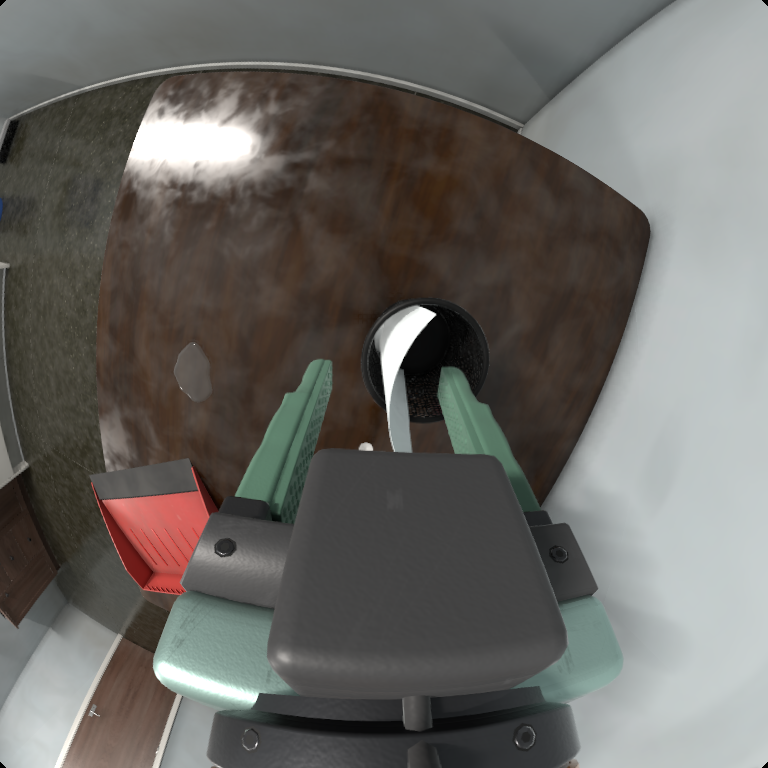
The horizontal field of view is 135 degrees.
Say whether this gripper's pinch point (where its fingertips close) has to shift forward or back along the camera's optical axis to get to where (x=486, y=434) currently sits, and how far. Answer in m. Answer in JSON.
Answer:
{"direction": "back", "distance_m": 0.058}

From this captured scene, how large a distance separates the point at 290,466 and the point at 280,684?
6.5 cm

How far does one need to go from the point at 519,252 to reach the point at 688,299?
7.30 inches

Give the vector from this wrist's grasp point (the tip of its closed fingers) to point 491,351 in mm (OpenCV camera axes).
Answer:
(105, -29, 138)

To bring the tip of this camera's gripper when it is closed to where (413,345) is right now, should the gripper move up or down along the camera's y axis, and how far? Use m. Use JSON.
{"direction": "up", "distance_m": 0.033}

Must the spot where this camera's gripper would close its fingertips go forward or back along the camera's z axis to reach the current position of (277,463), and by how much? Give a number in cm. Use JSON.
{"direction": "back", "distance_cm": 7.9}

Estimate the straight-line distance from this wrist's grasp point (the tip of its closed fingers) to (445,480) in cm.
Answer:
12.5

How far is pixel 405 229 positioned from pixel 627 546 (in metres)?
0.364

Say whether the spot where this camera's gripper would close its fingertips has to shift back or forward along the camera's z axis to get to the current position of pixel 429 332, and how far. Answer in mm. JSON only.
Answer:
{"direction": "forward", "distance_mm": 128}

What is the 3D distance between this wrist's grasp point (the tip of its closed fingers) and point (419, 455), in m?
0.120

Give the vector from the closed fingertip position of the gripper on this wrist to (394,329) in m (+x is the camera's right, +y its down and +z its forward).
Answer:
(0.005, -0.030, 0.027)

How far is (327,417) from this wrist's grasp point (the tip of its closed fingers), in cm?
17.2

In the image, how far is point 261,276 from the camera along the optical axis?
0.918 ft

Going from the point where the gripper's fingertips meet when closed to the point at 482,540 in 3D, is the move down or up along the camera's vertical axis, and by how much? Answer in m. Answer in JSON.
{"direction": "down", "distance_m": 0.022}

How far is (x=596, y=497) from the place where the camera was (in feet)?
0.939

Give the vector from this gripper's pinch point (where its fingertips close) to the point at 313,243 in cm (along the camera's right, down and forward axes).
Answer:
(-6.5, -12.5, 10.3)

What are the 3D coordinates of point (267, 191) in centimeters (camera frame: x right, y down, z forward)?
(-10.9, -18.0, 25.4)

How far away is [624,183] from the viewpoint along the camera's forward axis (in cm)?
31.2

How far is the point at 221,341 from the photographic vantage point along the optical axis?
298 mm

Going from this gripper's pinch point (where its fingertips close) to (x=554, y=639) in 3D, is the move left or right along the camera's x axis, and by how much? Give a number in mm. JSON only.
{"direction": "right", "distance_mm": 16}
